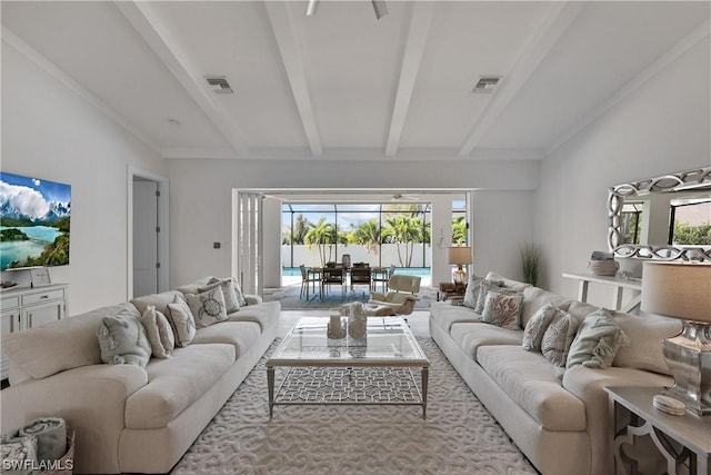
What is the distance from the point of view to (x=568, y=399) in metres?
2.12

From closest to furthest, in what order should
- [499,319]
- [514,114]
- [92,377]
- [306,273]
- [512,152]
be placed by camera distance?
[92,377], [499,319], [514,114], [512,152], [306,273]

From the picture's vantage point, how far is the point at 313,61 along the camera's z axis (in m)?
3.91

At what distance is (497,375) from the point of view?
9.02 ft

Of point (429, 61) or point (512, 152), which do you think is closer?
point (429, 61)

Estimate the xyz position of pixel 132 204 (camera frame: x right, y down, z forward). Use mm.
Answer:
(-3557, -532, 6148)

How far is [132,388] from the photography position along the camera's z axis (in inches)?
85.7

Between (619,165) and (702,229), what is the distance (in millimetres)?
1389

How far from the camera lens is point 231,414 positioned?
2.91 metres

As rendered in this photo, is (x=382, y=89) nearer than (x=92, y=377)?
No

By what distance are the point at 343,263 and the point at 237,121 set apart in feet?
14.6

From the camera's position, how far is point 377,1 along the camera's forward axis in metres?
2.34

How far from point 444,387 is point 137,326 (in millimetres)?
2541

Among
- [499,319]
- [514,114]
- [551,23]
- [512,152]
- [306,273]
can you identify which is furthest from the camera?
[306,273]

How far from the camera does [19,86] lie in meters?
3.66

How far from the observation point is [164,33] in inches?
133

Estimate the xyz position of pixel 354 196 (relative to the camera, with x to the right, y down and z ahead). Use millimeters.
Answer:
(-15, -1146, 10734)

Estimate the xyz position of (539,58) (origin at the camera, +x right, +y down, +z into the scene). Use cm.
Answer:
(177, -172, 371)

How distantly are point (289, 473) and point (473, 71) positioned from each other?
400 centimetres

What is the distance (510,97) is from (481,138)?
1602 millimetres

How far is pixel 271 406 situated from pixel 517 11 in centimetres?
367

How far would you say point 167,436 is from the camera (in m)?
2.12

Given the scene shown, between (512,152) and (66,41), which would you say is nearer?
(66,41)
